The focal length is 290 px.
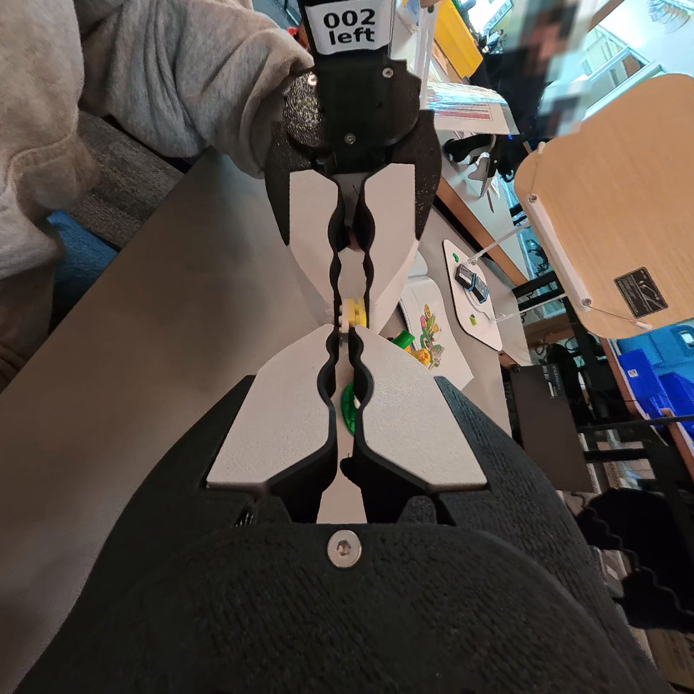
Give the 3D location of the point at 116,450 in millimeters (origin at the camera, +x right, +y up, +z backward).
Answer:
(-131, -59, -165)

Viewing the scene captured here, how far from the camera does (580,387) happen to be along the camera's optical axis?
180.2 centimetres

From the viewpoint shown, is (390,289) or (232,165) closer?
(390,289)

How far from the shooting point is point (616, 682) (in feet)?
0.123

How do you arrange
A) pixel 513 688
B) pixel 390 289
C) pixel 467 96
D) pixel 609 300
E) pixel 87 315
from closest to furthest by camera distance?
pixel 513 688
pixel 390 289
pixel 87 315
pixel 609 300
pixel 467 96

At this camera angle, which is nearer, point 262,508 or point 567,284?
point 262,508

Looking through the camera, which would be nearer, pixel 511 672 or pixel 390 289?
pixel 511 672

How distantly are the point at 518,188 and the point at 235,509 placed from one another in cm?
62.0

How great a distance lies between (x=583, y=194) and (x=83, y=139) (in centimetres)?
134.3

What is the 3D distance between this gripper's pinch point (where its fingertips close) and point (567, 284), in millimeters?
495

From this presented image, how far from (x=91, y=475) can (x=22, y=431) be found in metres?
0.038

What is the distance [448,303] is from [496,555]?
20.06 inches

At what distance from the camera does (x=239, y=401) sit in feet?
0.281

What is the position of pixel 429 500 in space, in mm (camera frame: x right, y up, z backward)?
(17, -32, -61)

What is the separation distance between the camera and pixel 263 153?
238mm

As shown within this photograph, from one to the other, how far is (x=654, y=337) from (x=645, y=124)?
1.804 metres

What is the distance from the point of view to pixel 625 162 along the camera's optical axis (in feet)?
1.431

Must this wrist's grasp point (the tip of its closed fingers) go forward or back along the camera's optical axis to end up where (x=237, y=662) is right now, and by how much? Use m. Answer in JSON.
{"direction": "back", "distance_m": 0.106}

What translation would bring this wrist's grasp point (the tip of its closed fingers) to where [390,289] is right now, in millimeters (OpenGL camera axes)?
(22, 21, -1)

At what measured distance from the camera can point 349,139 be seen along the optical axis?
154mm

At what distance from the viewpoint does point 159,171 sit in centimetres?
104.9

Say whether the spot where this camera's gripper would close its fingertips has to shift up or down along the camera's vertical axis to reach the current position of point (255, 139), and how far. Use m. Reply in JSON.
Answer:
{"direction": "up", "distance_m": 0.156}

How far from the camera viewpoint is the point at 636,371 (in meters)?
1.494

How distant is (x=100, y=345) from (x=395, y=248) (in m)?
0.183

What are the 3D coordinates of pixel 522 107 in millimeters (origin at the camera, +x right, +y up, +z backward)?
(1004, 1373, -1669)

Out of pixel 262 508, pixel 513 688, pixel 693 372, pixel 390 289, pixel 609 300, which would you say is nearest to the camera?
pixel 513 688

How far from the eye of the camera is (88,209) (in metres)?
0.859
